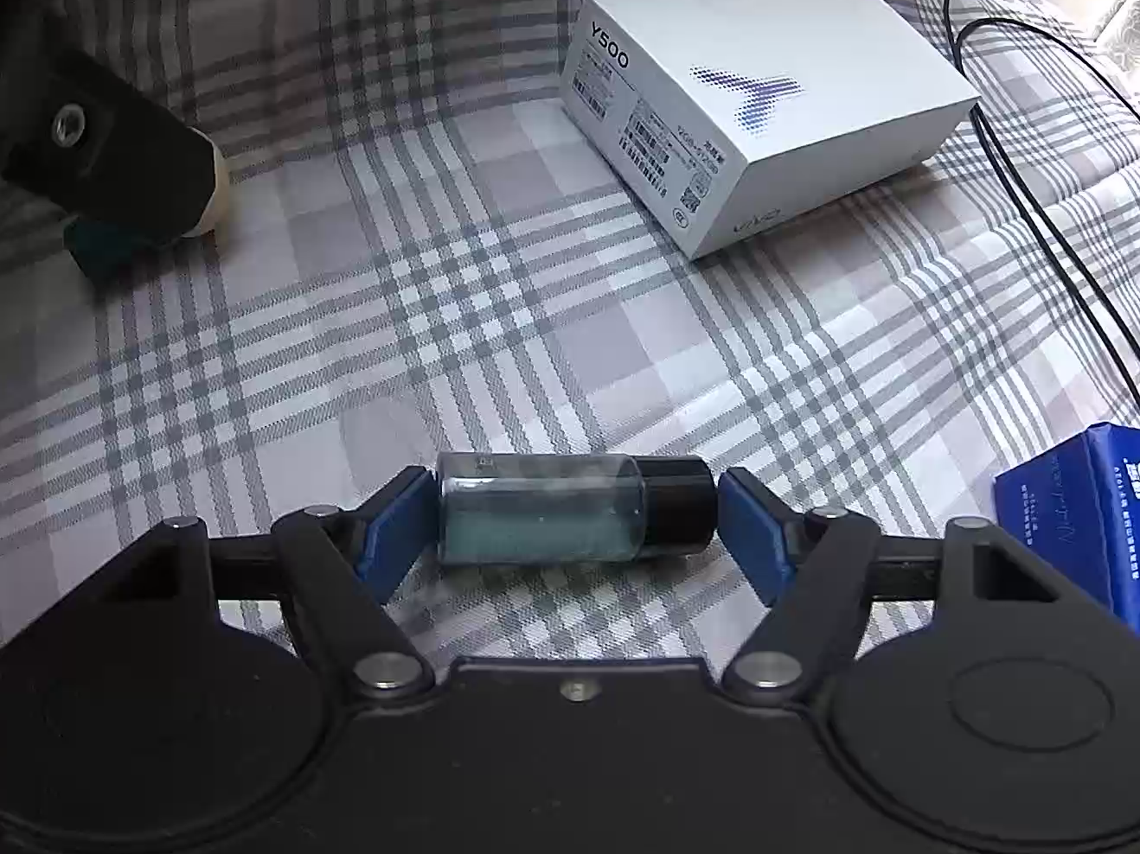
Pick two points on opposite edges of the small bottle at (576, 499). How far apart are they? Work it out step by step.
Physical size ≈ 2.2 cm
Edge pixels: (576, 455), (576, 561)
Size in pixels = 561 - 455 = 106 px
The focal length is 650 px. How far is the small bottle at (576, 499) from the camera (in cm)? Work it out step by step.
Depth = focal length · physical size / size in pixels = 650 · 2.2 / 106 = 13.5 cm
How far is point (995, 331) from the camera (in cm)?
24.2
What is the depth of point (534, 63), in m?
0.245
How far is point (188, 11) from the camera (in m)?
0.163
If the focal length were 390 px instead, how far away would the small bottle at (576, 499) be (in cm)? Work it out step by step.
Depth = focal length · physical size / size in pixels = 390 · 2.2 / 106 = 8.1 cm
